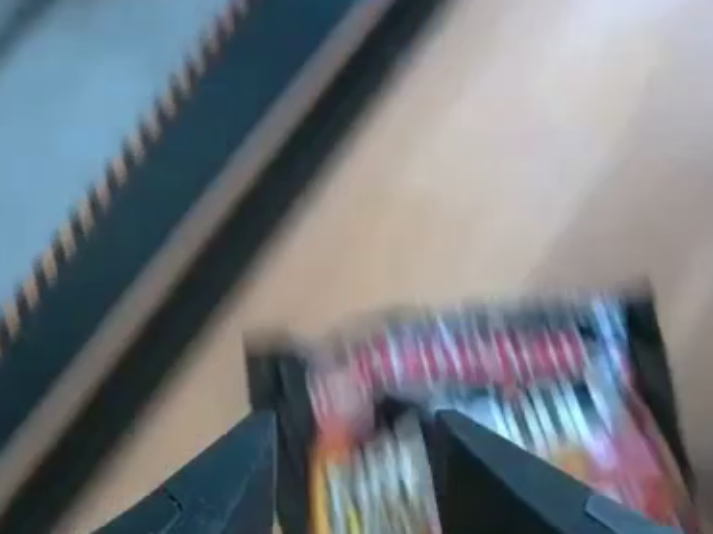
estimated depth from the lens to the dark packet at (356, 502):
18.8 cm
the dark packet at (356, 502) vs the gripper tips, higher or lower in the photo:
lower
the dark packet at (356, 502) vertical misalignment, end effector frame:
down: 5.9 cm
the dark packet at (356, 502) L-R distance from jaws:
right: 0.9 cm
